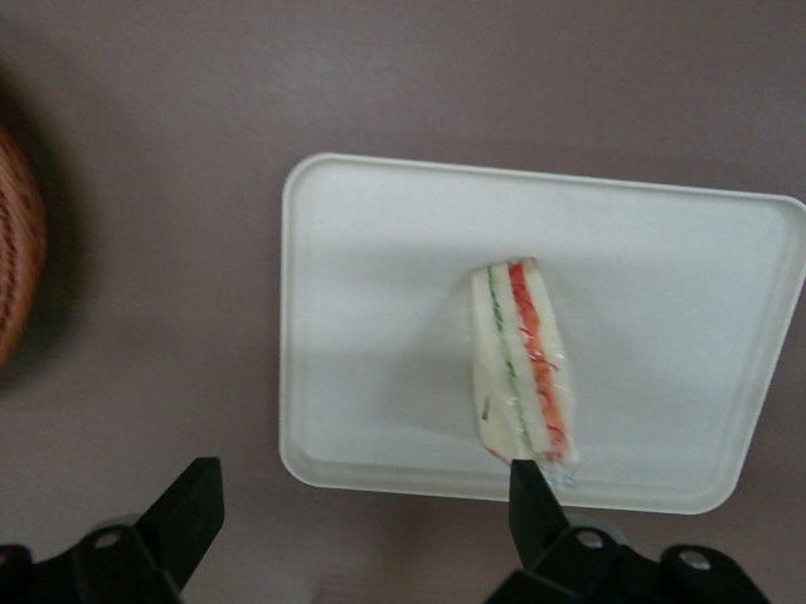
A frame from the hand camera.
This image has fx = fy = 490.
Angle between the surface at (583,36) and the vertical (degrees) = 90 deg
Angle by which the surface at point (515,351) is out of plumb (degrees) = 44 deg
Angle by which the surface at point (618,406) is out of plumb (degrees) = 90 deg
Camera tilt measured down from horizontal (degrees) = 74 deg
